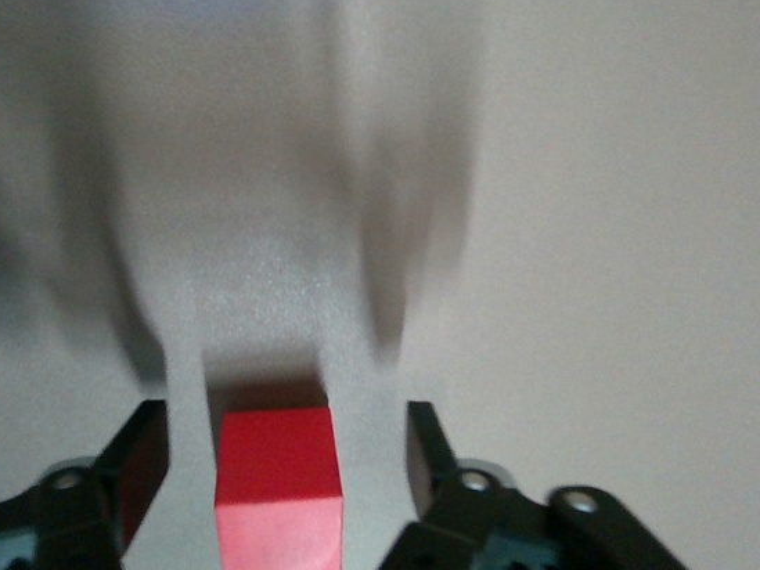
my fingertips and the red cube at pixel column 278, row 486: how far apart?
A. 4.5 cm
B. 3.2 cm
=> B
